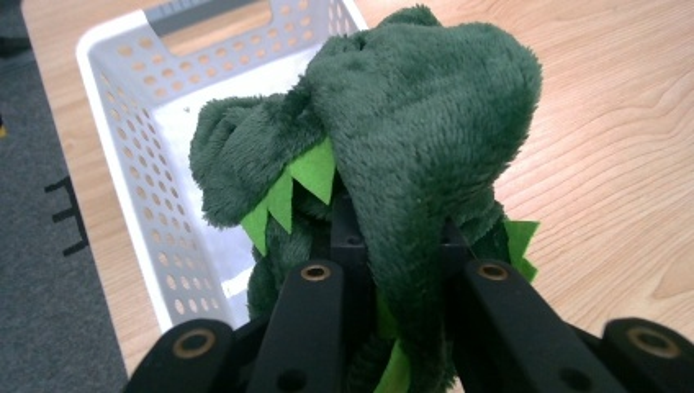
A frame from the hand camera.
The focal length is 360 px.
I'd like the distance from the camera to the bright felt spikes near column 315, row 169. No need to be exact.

Depth: 9 centimetres.

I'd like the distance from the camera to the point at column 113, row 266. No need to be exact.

Depth: 25 centimetres.

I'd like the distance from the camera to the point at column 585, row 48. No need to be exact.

Depth: 31 centimetres.

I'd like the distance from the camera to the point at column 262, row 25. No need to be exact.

Depth: 26 centimetres.

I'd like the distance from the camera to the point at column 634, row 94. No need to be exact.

Depth: 30 centimetres.

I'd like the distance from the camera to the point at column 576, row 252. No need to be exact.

Depth: 26 centimetres.

